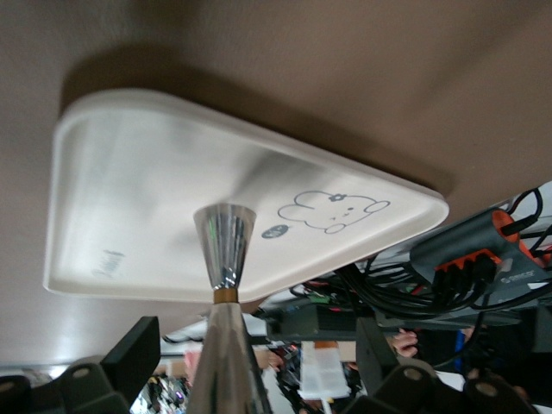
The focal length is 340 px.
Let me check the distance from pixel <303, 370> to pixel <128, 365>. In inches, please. 30.4
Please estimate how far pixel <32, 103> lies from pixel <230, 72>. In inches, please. 3.0
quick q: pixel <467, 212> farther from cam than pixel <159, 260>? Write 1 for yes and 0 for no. 0
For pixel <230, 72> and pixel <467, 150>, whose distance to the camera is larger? pixel <467, 150>
